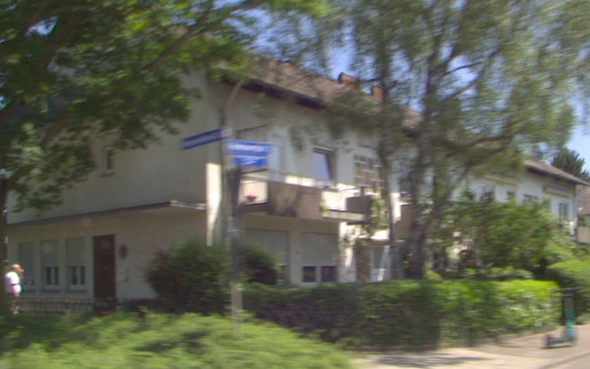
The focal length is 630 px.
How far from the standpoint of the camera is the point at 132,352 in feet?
27.5

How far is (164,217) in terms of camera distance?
18338 millimetres

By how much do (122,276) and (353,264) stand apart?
25.0ft

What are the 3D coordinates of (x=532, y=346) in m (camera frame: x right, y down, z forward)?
(5.33, 3.45, 13.63)

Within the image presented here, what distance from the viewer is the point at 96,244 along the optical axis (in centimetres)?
2063

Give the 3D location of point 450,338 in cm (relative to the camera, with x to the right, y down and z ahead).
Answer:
(319, 303, 1259)

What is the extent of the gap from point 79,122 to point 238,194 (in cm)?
367

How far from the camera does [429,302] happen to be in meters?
12.4

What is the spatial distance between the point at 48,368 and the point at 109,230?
1298 cm

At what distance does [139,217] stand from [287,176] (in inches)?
178

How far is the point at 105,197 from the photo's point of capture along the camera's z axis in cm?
2050

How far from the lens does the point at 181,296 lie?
43.6 ft

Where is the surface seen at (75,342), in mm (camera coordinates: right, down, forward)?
(-3043, 2100, 8626)

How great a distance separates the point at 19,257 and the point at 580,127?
66.4 feet

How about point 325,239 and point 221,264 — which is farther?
point 325,239

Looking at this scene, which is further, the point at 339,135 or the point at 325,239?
the point at 325,239

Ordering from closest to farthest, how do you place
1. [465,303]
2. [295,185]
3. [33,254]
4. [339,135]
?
[339,135]
[465,303]
[295,185]
[33,254]

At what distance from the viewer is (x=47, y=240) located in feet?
75.5

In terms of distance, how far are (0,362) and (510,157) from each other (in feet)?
39.9

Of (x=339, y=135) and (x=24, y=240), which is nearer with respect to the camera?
(x=339, y=135)

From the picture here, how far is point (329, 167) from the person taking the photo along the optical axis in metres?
21.7

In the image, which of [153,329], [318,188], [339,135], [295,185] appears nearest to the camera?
[153,329]

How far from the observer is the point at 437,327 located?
489 inches
